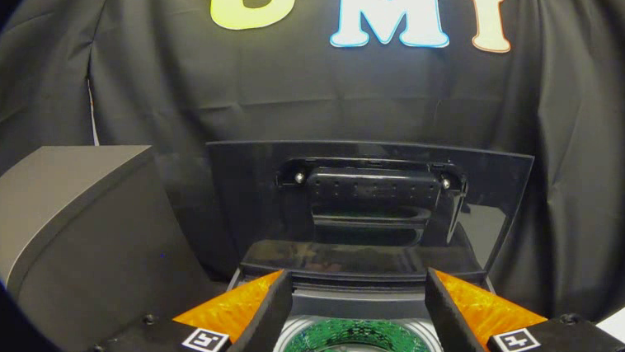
Tell me the distance between the spot at pixel [500, 159] and the lid at [366, 208].
=> Around 6.3in
Depth reading at the lid at [366, 208]?
=> Around 11.3in
Find out if the spot at pixel [371, 279] is farther than 7in from the camera
(Y/N)
=> Y
